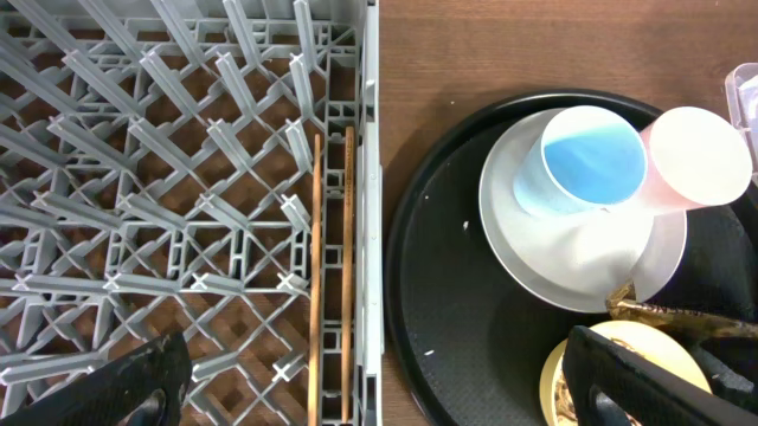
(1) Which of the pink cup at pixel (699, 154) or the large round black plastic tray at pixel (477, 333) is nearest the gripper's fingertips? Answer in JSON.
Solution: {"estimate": "large round black plastic tray"}
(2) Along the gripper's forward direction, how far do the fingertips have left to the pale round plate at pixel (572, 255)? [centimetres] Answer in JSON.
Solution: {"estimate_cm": 22.2}
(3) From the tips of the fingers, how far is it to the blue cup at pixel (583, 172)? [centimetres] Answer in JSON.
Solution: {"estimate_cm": 27.7}
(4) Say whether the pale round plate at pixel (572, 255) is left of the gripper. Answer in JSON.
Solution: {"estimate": false}
